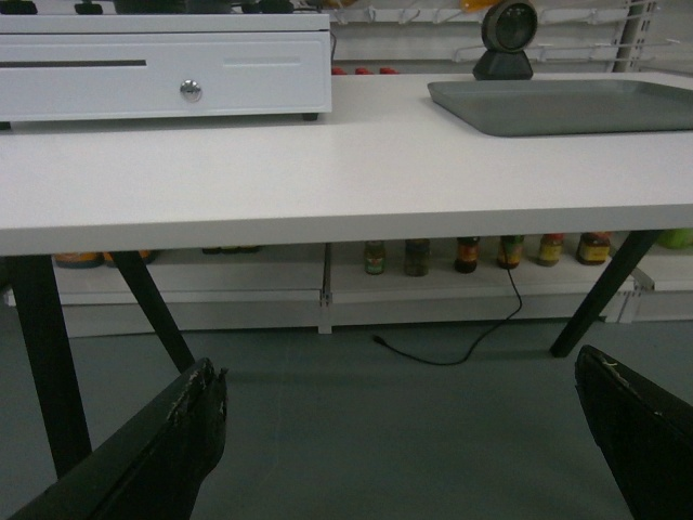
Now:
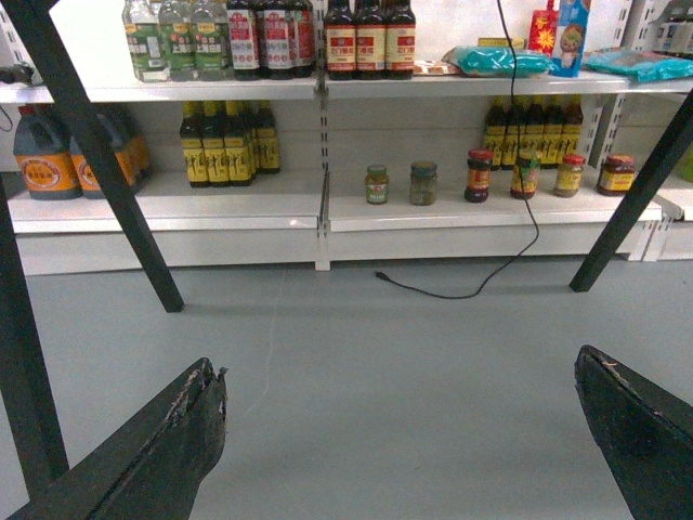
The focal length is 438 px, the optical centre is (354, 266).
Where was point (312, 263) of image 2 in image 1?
[315, 328]
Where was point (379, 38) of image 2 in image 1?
hidden
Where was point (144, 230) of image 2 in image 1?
[166, 319]
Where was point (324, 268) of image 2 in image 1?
[326, 331]
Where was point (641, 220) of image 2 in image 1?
[619, 288]
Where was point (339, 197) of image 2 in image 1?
[340, 265]
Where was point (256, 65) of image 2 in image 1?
hidden
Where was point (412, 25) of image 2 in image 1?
hidden
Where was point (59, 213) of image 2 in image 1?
[82, 284]
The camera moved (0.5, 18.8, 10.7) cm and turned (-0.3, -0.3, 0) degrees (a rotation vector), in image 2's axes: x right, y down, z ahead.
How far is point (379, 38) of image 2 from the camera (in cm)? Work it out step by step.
Same point in image 1: hidden, so can't triangulate
Estimated depth ≈ 100.3 cm
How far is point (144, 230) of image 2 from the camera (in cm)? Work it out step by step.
Same point in image 1: (166, 319)
Lens distortion: small
With the camera's turn undone = (166, 319) rotated by (0.3, 0.3, 0) degrees = (169, 317)
Parallax in y = 317 − 230 = 87 px
Pixels from centre = 317 − 266 = 51 px
Depth = (focal length × move down − pixels from centre × move ahead) ÷ parallax = (438 × 18.8 − 51 × 10.7) ÷ 87 = (8234.4 − 545.7) ÷ 87 = 7688.7 ÷ 87 = 88.4 cm
